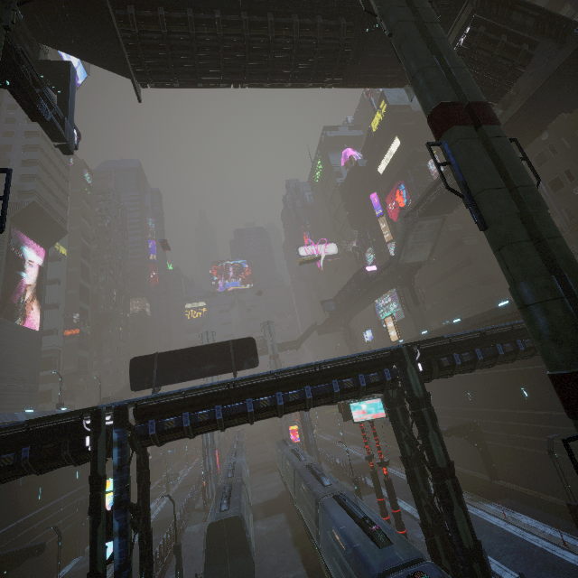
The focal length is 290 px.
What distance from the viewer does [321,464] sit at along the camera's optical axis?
3928 centimetres

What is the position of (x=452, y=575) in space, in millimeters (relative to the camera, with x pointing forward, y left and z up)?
(12805, -7263, -12705)

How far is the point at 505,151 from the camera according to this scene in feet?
31.0

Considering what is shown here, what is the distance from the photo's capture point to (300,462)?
103 ft

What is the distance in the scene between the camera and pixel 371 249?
197 feet

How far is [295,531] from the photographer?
87.6 feet

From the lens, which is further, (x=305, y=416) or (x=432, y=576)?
(x=305, y=416)

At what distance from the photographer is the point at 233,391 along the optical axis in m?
12.6

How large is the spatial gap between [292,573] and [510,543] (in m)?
14.5

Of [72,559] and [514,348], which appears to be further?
[72,559]

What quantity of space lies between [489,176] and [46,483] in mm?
39413

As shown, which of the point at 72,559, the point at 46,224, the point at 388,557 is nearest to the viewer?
the point at 388,557

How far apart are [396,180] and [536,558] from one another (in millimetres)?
48528

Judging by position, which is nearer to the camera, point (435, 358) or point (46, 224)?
point (435, 358)

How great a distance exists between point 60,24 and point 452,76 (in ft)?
63.8

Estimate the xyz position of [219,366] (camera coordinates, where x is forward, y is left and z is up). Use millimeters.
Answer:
(18406, 4400, -4918)

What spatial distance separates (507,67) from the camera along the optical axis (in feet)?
55.9

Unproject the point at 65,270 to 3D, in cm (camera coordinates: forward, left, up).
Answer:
(7081, 5477, 454)

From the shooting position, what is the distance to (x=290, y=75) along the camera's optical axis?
1661 cm

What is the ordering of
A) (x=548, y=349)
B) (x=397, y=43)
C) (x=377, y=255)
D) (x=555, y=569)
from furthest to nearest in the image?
(x=377, y=255), (x=555, y=569), (x=397, y=43), (x=548, y=349)

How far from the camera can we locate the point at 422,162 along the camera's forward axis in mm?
47031

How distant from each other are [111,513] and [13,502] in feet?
63.3

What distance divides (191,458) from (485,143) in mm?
78339
